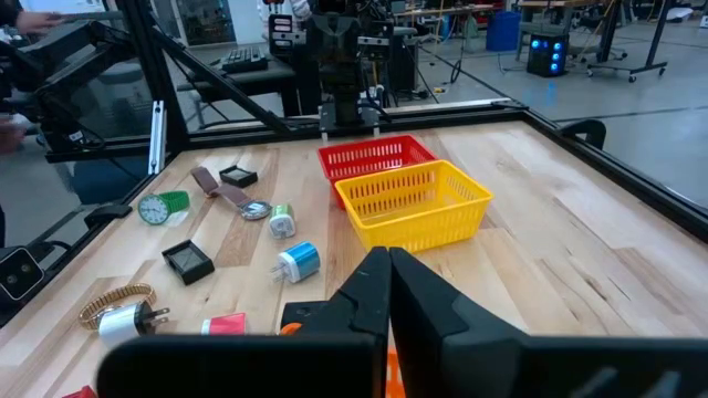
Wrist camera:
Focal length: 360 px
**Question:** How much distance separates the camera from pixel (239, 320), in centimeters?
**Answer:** Depth: 30.2 cm.

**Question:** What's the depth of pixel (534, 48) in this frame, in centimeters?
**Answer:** About 449.5 cm from the camera.

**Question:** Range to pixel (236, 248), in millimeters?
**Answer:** It's 437 mm away.

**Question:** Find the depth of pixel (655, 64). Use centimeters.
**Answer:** Close to 401.4 cm.

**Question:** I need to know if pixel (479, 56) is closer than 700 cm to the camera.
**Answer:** yes

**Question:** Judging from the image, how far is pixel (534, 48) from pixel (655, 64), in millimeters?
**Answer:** ~1280 mm

